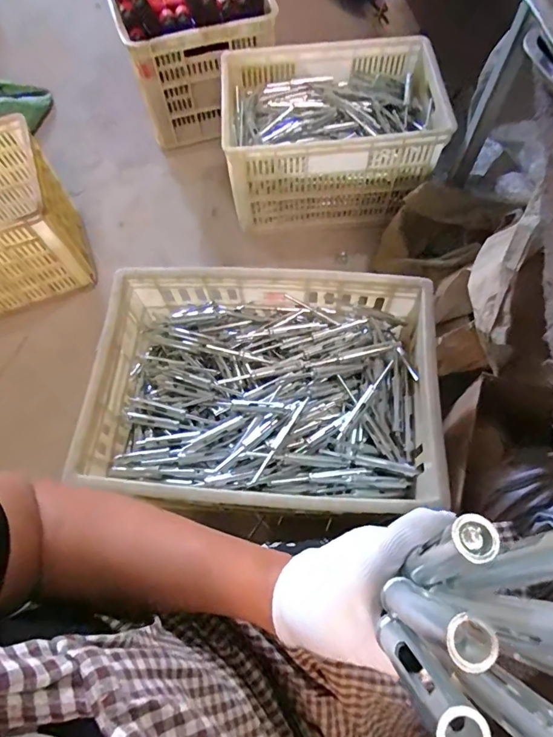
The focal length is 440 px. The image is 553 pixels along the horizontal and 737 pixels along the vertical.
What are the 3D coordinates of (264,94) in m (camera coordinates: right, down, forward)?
(-0.027, -0.632, 1.005)

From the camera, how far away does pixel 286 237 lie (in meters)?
1.13

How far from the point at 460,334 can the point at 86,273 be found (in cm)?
82.0

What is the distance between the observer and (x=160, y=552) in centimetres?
30.3

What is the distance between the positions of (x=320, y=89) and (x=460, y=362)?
2.391 ft

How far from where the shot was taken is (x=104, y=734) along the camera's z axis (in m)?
0.15

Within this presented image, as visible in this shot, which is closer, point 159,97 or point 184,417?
point 184,417

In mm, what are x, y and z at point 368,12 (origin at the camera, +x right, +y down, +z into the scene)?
(289, -1122, 1373)

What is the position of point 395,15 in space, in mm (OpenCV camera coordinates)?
(370, -1098, 1354)

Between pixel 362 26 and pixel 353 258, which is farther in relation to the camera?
pixel 362 26

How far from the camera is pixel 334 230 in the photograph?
3.629 ft

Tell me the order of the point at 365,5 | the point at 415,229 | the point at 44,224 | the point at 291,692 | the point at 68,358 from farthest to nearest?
the point at 365,5, the point at 68,358, the point at 415,229, the point at 44,224, the point at 291,692

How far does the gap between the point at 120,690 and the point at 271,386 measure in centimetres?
55.3

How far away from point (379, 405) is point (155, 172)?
875 millimetres

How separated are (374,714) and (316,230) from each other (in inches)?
38.72

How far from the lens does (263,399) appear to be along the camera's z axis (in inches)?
27.30

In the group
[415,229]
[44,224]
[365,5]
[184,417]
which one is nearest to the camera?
[184,417]

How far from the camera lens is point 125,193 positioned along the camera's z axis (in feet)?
3.73

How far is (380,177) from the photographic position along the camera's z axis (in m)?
0.95

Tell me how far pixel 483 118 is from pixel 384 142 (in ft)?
0.58

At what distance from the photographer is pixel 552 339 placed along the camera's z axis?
34.6 centimetres

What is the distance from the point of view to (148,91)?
1062mm

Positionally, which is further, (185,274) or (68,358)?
(68,358)
